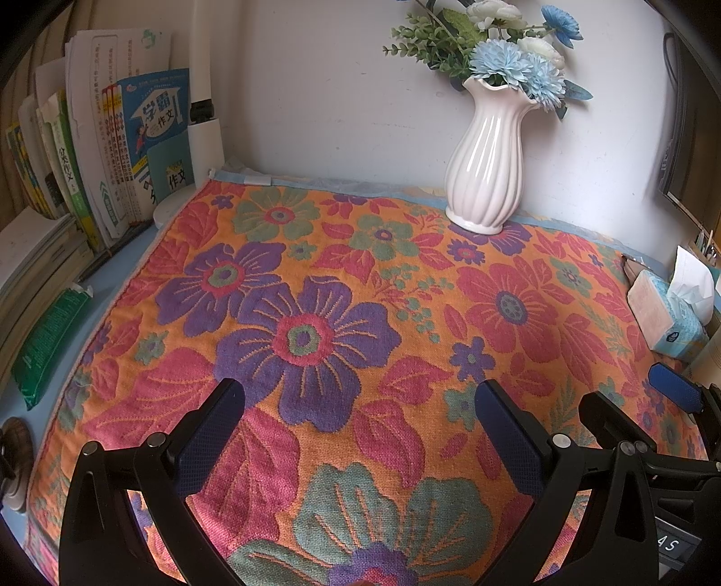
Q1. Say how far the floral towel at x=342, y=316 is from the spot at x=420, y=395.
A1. 7.3 cm

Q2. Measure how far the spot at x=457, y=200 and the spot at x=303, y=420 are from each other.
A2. 26.1 cm

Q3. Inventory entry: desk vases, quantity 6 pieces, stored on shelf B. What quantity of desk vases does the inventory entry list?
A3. The entry lists 6 pieces.

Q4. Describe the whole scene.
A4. A desk against a pale wall is covered by an orange cloth with large purple, pink and green flowers. A pale vase of artificial-looking flowers stands at the back, with books and papers on the left and a tissue pack on the right. Black gripper jaws reach in from the bottom of the view.

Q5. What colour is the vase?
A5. White or pale pink

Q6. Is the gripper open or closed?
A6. The gripper is open.

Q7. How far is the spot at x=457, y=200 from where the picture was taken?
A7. 27.4 cm

